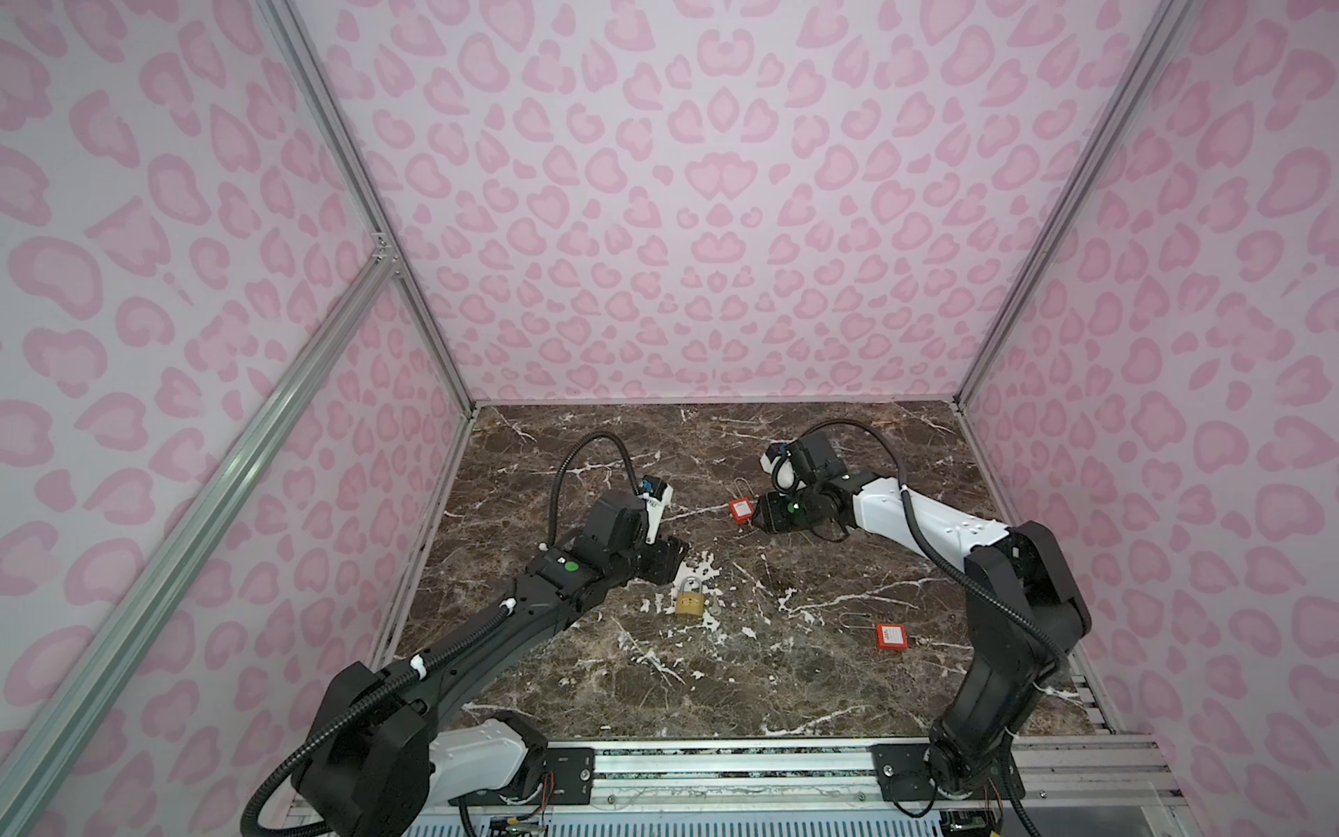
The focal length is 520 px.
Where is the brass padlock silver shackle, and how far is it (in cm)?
(690, 594), 93.3 cm
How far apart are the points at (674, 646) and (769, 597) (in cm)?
18.7
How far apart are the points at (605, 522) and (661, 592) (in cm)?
35.6
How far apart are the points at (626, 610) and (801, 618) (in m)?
0.304
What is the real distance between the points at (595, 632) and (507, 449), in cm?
46.8
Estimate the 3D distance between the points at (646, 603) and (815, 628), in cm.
29.5
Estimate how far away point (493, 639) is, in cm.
49.6
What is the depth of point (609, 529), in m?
0.624
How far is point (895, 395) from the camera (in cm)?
126.4
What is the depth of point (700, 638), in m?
0.877
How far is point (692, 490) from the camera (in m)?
1.072
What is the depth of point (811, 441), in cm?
74.8
